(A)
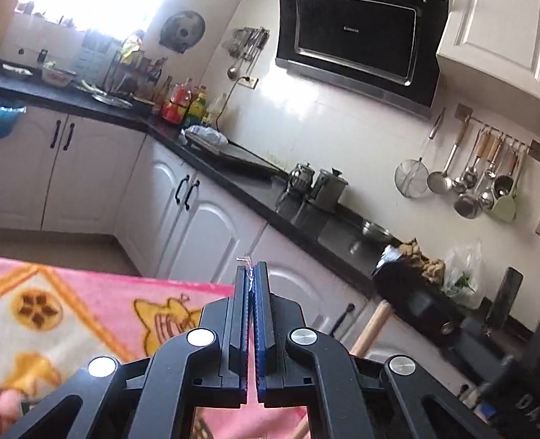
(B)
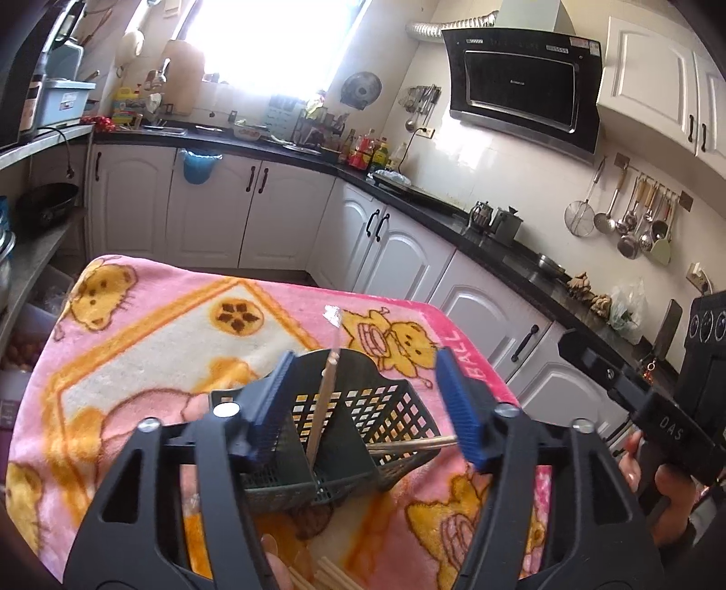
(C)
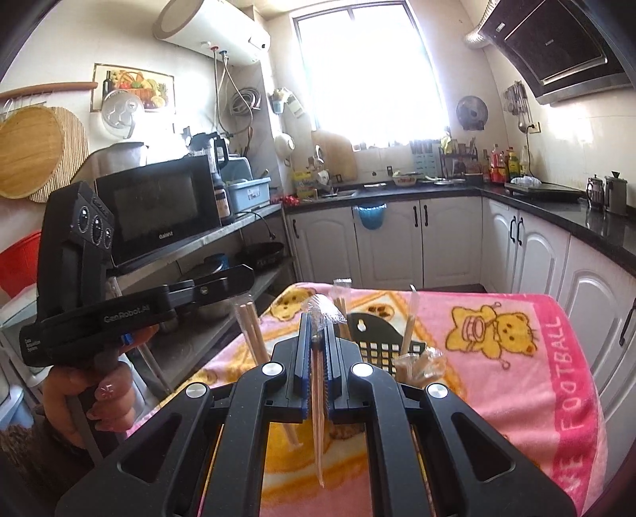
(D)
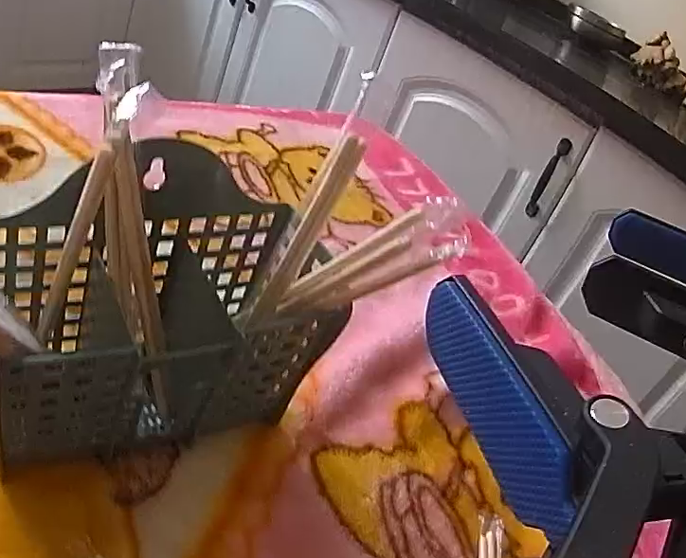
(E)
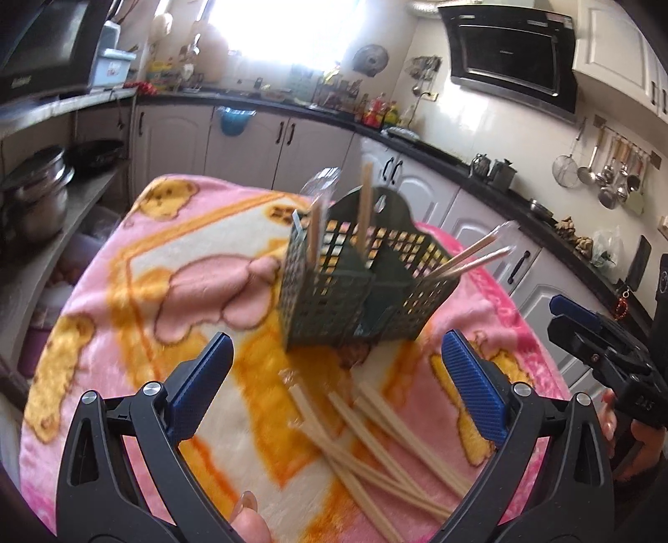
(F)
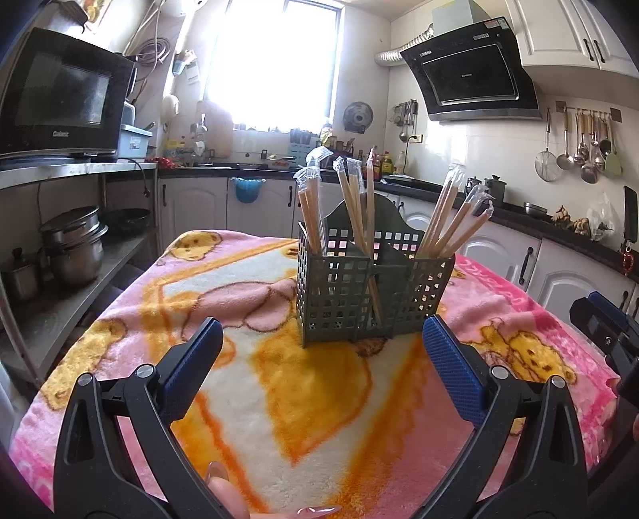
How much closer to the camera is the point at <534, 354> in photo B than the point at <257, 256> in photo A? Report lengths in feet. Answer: 1 foot
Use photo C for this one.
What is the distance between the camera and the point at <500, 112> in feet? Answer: 4 feet
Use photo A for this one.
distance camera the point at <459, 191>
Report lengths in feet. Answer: 4 feet
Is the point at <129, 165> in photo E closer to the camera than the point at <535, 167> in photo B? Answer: Yep
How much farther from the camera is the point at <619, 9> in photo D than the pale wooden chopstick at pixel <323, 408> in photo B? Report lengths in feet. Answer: 3 feet
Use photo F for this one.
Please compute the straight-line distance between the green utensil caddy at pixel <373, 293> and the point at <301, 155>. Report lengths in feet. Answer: 6 feet
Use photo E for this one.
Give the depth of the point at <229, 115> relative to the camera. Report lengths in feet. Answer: 3 feet
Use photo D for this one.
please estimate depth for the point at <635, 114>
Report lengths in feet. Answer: 2 feet
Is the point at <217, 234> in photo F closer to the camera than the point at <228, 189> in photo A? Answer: Yep
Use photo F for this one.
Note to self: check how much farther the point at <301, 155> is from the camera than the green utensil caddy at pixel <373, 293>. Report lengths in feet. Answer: 5 feet
